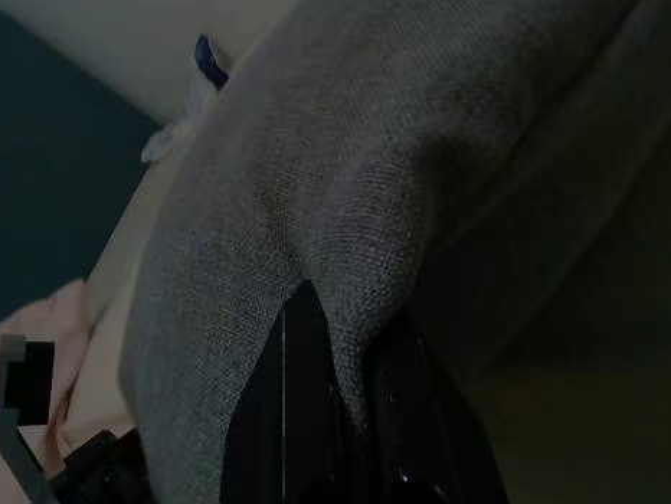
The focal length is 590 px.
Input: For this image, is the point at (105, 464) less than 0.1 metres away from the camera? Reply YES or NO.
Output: NO
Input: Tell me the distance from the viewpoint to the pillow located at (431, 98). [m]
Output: 0.106 metres
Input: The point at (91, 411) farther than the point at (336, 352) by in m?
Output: 0.470 metres
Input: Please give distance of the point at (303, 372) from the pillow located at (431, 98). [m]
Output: 0.056 metres
